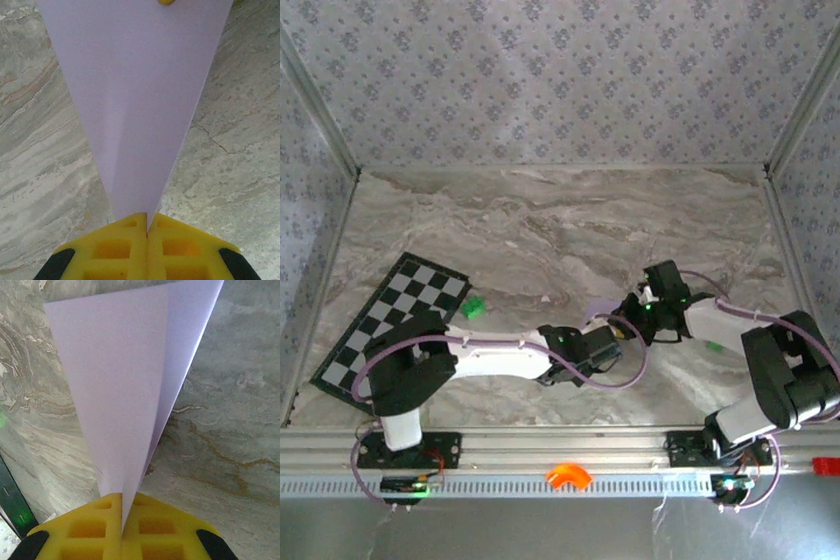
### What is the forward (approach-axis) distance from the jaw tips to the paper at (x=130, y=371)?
2.3 cm

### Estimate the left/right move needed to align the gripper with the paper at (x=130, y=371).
right by 0.3 cm

